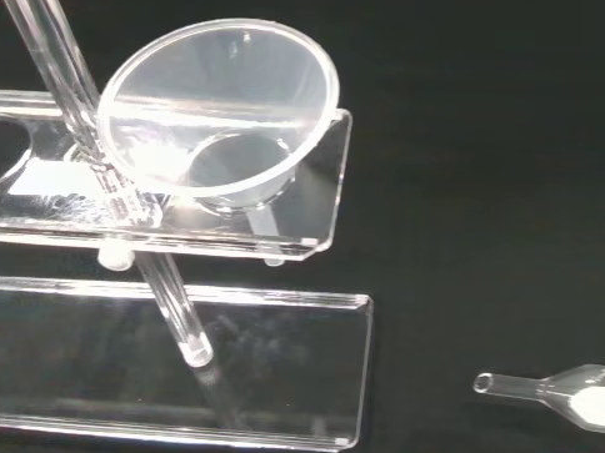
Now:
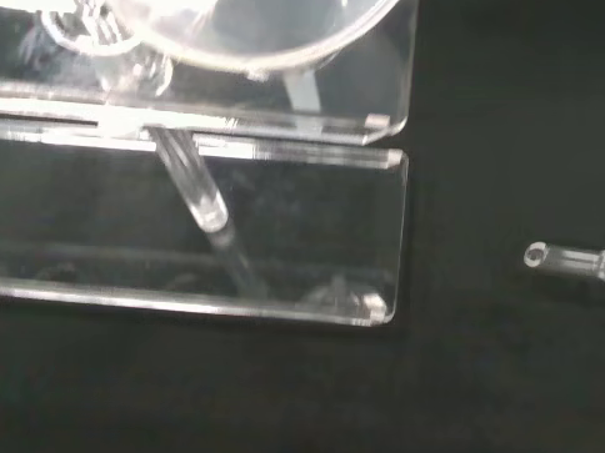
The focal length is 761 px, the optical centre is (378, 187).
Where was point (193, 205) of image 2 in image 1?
[181, 342]
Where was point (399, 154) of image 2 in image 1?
[365, 297]
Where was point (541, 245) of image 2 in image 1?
[488, 375]
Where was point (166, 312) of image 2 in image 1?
[153, 443]
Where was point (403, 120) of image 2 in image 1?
[329, 239]
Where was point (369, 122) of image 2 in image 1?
[304, 243]
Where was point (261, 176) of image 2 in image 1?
[244, 318]
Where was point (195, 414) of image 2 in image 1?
out of view
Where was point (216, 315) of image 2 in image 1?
[199, 445]
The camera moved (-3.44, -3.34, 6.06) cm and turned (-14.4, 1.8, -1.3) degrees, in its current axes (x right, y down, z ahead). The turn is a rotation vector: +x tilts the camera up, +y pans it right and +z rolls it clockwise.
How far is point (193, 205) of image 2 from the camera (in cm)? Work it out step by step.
In image 1: (181, 342)
Lens distortion: small
With the camera's turn undone = (181, 342) rotated by (14.4, -1.8, 1.3) degrees = (158, 144)
Shift in y = 144 − 205 = -61 px
Pixels from centre = 144 − 187 = -43 px
Depth = (focal length × move down − pixels from centre × move ahead) / shift = (761 × (-3.34) − (-43) × 6.06) / (-61) = (-2541.74 − (-260.58)) / (-61) = -2281.16 / (-61) = 37.4 cm
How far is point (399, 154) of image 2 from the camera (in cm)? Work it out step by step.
In image 1: (365, 297)
Lens distortion: small
With the camera's turn undone = (365, 297) rotated by (14.4, -1.8, 1.3) degrees = (341, 104)
Shift in x = 341 − 399 = -58 px
Pixels from centre = 341 − 378 = -37 px
Depth = (focal length × move right − pixels from centre × move ahead) / shift = (761 × (-3.44) − (-37) × 6.06) / (-58) = (-2617.84 − (-224.22)) / (-58) = -2393.62 / (-58) = 41.3 cm
